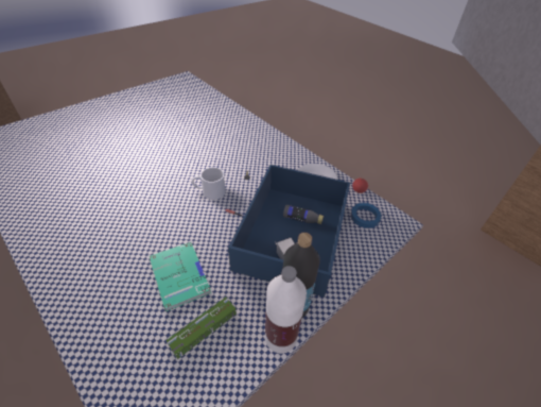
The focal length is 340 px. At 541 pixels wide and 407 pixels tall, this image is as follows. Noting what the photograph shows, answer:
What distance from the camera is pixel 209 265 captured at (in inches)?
42.56

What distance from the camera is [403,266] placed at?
6.869 feet

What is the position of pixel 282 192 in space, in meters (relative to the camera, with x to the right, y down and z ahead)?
(0.049, -0.041, 1.315)

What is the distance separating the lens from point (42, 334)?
1.763 meters

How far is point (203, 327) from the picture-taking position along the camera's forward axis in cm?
90.4

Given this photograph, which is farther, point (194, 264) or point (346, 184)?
point (346, 184)

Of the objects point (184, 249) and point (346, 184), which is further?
point (346, 184)

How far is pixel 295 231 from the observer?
1.183 meters

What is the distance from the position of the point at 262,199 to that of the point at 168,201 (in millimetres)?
348

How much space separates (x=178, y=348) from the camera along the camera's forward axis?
86.7 centimetres

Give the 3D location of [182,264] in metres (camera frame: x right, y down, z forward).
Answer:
(-0.265, 0.184, 1.060)

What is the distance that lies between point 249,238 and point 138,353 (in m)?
0.457

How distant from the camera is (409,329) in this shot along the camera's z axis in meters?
1.808

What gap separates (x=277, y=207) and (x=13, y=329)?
153.0 centimetres

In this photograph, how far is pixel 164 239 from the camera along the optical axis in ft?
3.761

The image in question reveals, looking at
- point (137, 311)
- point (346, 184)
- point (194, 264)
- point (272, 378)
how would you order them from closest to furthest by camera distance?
point (137, 311) < point (194, 264) < point (346, 184) < point (272, 378)

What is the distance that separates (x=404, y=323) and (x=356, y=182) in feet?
3.254
